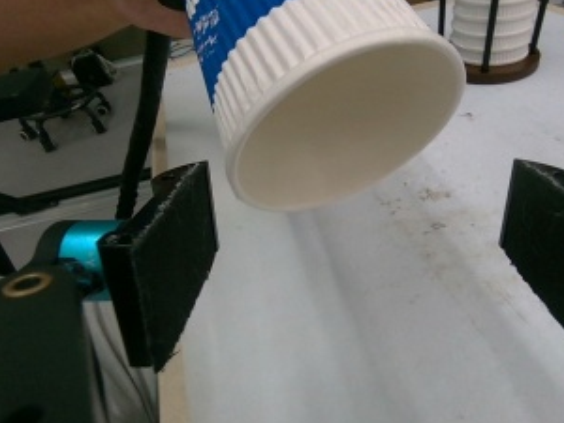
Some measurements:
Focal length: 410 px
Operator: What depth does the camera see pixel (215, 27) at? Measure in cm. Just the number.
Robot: 11.1
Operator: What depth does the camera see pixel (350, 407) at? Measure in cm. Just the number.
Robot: 17.7
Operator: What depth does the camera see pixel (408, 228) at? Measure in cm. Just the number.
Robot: 25.1
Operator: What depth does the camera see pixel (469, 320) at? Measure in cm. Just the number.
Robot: 19.5
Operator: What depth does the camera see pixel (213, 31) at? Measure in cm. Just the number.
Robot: 11.2
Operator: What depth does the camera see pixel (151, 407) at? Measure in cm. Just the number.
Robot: 33.4
